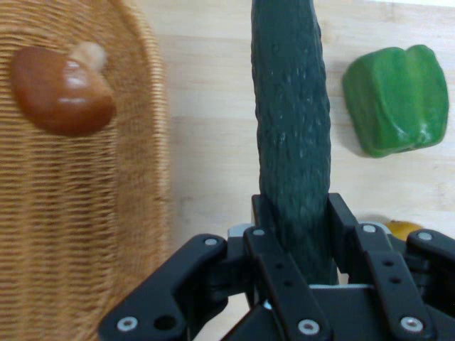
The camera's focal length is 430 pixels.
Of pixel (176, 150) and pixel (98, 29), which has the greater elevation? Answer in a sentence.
Of pixel (176, 150) and pixel (98, 29), pixel (98, 29) is higher.
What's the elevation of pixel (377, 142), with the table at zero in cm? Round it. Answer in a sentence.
Measured up from the table, pixel (377, 142) is at 4 cm.
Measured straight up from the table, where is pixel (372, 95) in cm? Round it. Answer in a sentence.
Pixel (372, 95) is 5 cm above the table.
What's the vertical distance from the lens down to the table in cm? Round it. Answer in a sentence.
The camera is 35 cm above the table.
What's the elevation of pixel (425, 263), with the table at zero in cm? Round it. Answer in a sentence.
Measured up from the table, pixel (425, 263) is at 21 cm.
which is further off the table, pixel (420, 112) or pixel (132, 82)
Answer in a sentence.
Of pixel (420, 112) and pixel (132, 82), pixel (420, 112) is higher.
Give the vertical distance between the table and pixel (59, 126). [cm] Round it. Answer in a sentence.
Pixel (59, 126) is 5 cm above the table.
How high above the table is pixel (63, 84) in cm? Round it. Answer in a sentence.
Relative to the table, the height of pixel (63, 84) is 8 cm.
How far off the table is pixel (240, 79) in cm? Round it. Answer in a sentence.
Relative to the table, the height of pixel (240, 79) is 0 cm.
